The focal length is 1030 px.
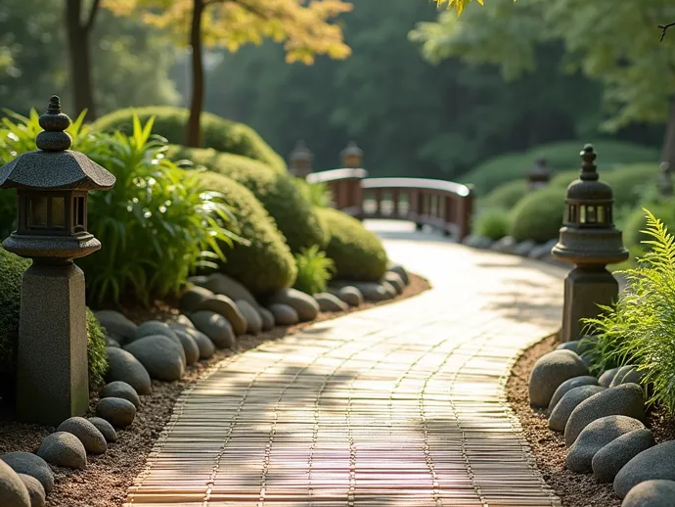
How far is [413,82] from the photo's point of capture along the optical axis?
38240mm

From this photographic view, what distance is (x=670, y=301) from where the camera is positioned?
4.85m

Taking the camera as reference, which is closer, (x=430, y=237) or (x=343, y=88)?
(x=430, y=237)

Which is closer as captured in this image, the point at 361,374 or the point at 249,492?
the point at 249,492

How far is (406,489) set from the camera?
4.55 m

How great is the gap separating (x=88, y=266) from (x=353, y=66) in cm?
3163

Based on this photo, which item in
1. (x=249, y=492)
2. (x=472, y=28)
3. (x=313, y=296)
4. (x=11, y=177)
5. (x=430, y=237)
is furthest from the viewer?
(x=472, y=28)

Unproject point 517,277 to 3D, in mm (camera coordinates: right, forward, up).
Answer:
(2118, 12069, -283)

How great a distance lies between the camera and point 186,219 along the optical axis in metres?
7.84

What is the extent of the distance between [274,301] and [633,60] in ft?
45.1

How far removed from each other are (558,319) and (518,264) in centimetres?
459

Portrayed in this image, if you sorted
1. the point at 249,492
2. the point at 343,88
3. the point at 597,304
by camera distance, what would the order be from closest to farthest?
the point at 249,492
the point at 597,304
the point at 343,88

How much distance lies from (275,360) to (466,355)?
1.40 metres

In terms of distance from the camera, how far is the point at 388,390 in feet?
20.8

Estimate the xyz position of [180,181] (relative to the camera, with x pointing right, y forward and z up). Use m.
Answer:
(-1.23, 8.12, 0.56)

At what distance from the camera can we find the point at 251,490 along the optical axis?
4.50 meters

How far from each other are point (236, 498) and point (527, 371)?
3120 mm

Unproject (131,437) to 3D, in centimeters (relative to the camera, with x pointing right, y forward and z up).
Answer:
(-107, 539, -95)

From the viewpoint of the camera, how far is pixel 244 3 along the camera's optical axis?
12.7 metres

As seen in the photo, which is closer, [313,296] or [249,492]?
[249,492]

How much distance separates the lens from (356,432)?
5405mm

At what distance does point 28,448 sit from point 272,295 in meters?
4.05

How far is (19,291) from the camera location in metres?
5.58
